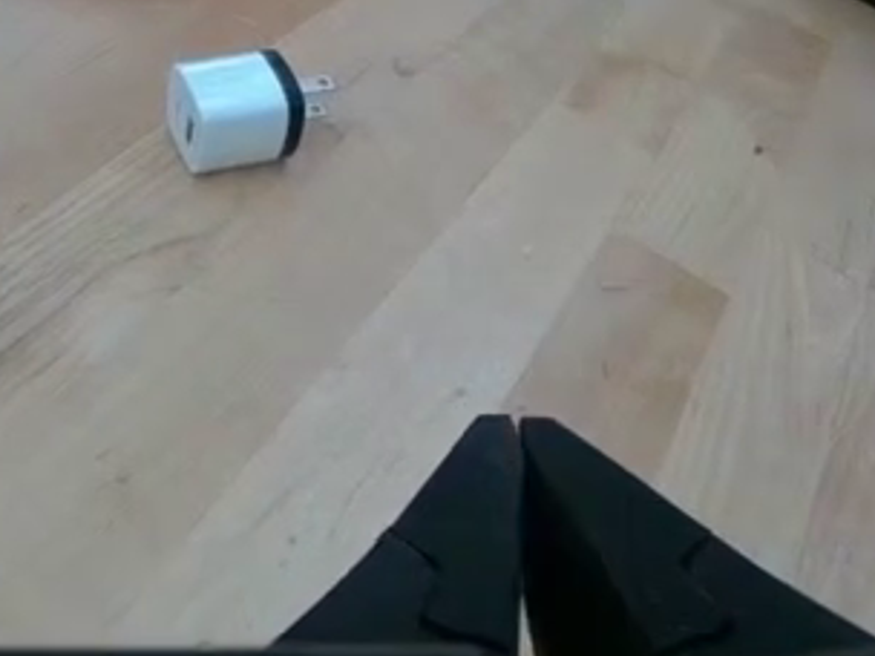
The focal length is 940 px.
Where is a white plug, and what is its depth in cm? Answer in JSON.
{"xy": [240, 102], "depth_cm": 27.6}
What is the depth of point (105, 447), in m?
0.225
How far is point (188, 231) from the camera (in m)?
0.275
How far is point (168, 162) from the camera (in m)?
0.290
